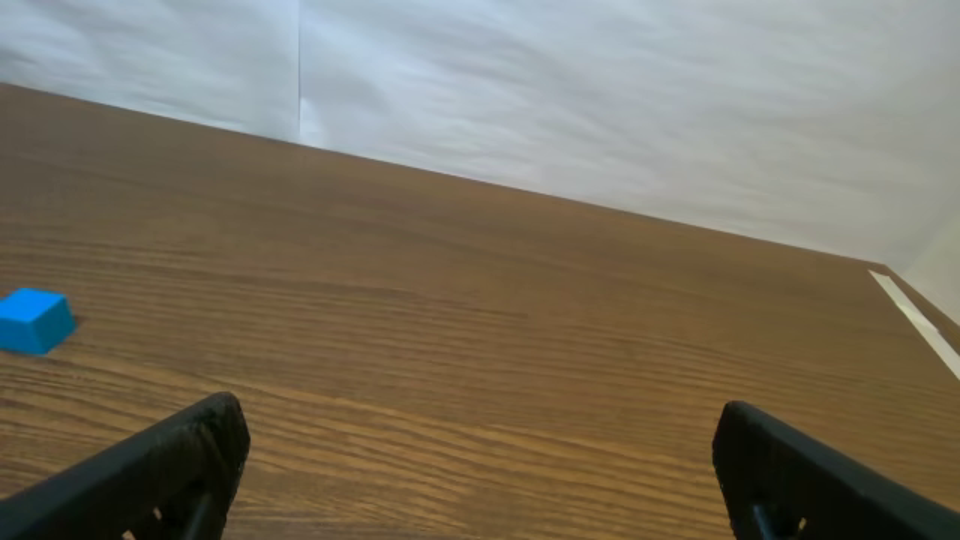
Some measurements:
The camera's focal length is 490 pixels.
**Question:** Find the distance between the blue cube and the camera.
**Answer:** 27.6 cm

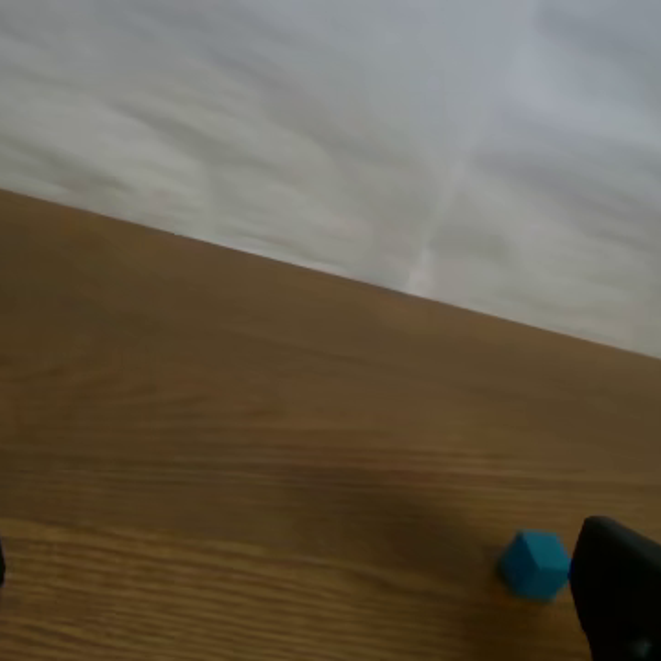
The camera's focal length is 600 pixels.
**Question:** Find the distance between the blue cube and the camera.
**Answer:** 33.6 cm

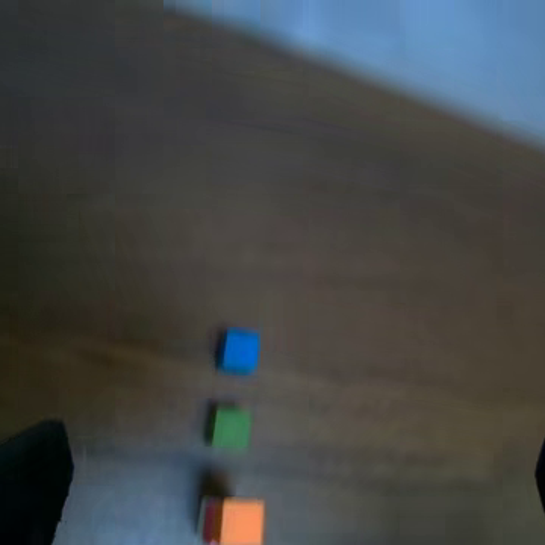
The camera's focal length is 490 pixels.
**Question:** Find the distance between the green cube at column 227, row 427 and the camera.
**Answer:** 37.4 cm

